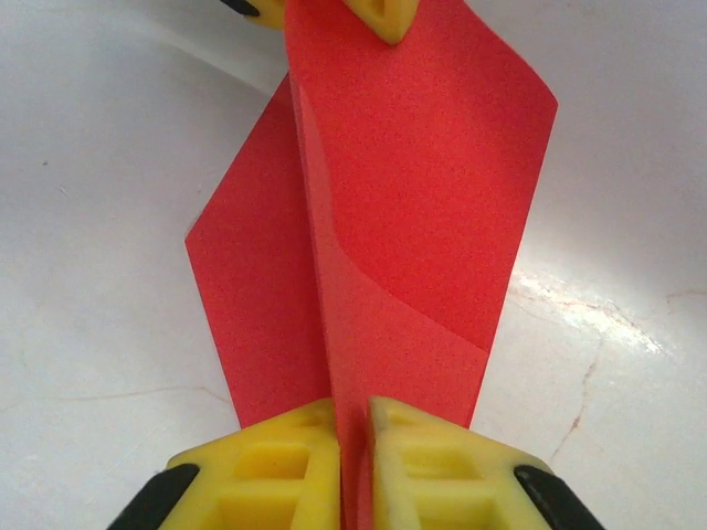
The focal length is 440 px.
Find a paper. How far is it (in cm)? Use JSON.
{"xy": [423, 133], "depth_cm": 15.0}
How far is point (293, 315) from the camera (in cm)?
12.5
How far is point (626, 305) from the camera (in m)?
0.131
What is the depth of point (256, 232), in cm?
13.6
